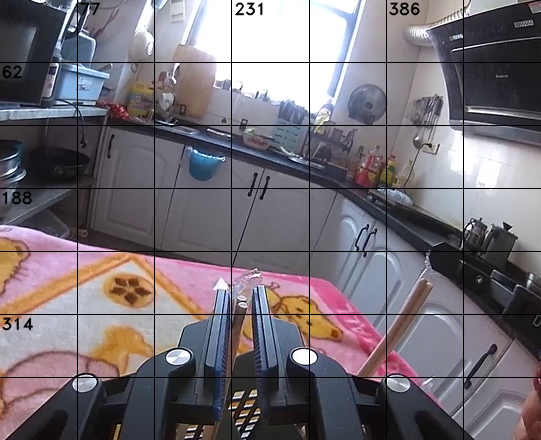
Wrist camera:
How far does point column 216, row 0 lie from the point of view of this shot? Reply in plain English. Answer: As far as I can tell, point column 216, row 0 is 68.5 inches from the camera.
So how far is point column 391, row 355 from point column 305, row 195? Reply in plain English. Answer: The vector from point column 391, row 355 to point column 305, row 195 has a length of 44.5 inches.
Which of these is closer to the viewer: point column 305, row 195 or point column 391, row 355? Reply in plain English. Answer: Out of point column 305, row 195 and point column 391, row 355, closest to the camera is point column 391, row 355.
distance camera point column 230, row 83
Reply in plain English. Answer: The image puts point column 230, row 83 at a depth of 74.2 inches.
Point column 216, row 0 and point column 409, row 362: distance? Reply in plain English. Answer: The segment joining point column 216, row 0 and point column 409, row 362 has a length of 93.1 inches.
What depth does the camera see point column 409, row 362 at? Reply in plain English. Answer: The estimated depth of point column 409, row 362 from the camera is 29.6 inches.
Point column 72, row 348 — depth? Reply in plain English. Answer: From the lens, point column 72, row 348 is about 11.4 inches away.
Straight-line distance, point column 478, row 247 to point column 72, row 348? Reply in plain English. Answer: Between point column 478, row 247 and point column 72, row 348, the distance is 52.2 inches.
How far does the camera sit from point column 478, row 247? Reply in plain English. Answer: The image puts point column 478, row 247 at a depth of 40.2 inches.
